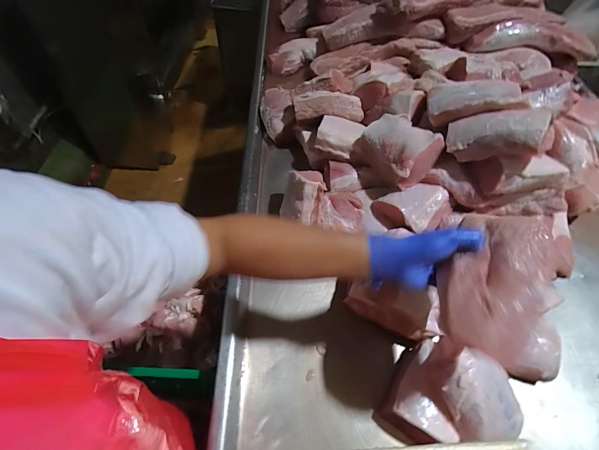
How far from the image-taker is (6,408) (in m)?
0.156

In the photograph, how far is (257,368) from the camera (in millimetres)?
539

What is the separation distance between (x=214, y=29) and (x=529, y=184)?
2516 millimetres

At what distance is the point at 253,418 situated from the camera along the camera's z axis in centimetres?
50.0

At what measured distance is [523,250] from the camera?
36.0 centimetres

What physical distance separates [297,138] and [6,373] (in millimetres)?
735

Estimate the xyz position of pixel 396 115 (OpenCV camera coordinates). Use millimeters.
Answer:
(219, -247, 691)

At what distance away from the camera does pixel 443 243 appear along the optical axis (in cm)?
37.6

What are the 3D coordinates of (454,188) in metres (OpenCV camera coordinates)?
(0.311, -0.074, 0.610)

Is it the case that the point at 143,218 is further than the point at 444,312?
No

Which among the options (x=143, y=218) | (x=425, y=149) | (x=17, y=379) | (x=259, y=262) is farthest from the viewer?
(x=425, y=149)

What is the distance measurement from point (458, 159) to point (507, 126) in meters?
0.094

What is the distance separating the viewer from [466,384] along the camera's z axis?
0.438 metres

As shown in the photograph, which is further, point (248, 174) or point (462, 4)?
point (462, 4)

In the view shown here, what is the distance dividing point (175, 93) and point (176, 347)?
2.084 meters

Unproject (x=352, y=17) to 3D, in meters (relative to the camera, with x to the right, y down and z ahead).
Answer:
(0.166, -0.644, 0.949)

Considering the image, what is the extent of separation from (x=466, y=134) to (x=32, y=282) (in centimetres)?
65.1

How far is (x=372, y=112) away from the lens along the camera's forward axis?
0.754 metres

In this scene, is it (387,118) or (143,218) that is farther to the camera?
(387,118)

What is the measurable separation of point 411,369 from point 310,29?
1.036m

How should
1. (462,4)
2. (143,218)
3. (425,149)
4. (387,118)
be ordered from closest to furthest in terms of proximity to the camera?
(143,218) < (425,149) < (387,118) < (462,4)

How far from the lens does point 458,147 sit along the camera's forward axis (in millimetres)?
583

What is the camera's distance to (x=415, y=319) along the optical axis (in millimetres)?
519
